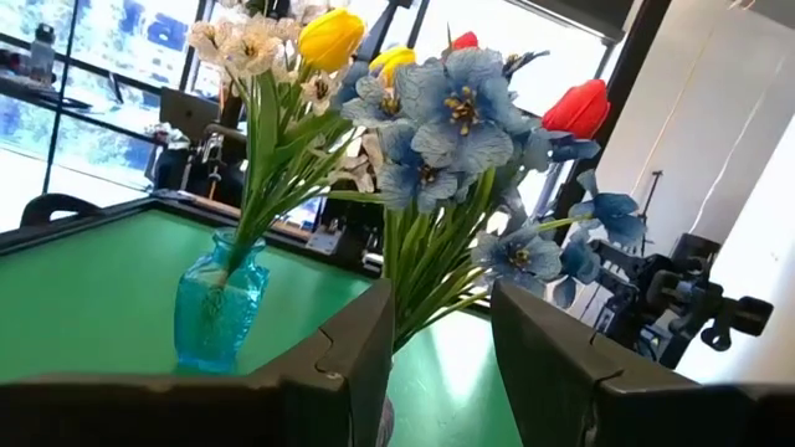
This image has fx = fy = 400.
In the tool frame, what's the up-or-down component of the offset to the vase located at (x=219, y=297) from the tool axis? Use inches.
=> 4.6 inches down
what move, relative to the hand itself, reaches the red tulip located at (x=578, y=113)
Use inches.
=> 3.5 inches to the right; 1.5 inches up; 5.4 inches forward
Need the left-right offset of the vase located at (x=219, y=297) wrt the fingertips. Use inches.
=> 6.5 inches to the left
